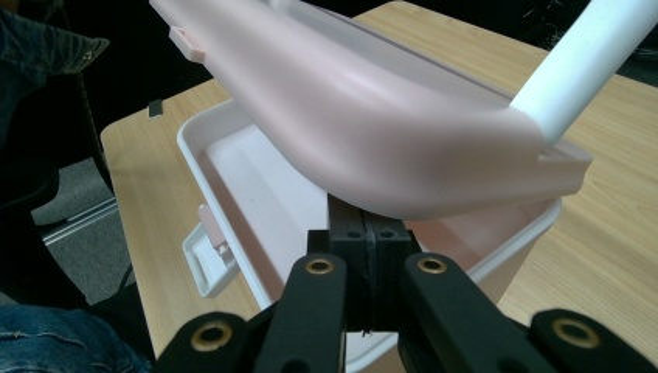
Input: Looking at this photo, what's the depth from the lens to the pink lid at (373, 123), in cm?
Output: Around 7.5 centimeters
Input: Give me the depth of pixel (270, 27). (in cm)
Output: Around 9.7 centimeters
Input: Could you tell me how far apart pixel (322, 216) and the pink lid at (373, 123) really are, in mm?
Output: Around 141 millimeters
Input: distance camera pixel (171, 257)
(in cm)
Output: Around 33.5 centimeters
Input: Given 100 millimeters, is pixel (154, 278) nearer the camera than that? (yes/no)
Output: No
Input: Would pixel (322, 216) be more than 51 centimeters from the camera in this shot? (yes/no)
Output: No
